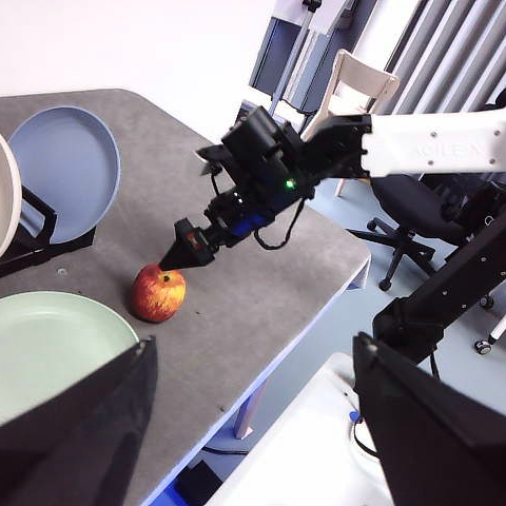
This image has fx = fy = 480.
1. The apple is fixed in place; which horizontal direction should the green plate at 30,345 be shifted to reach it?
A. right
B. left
A.
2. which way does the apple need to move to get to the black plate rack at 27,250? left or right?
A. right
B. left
B.
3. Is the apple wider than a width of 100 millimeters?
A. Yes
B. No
B.
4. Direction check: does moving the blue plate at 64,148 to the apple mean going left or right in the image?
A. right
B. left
A.
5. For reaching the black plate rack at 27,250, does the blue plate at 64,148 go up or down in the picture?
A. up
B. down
B.
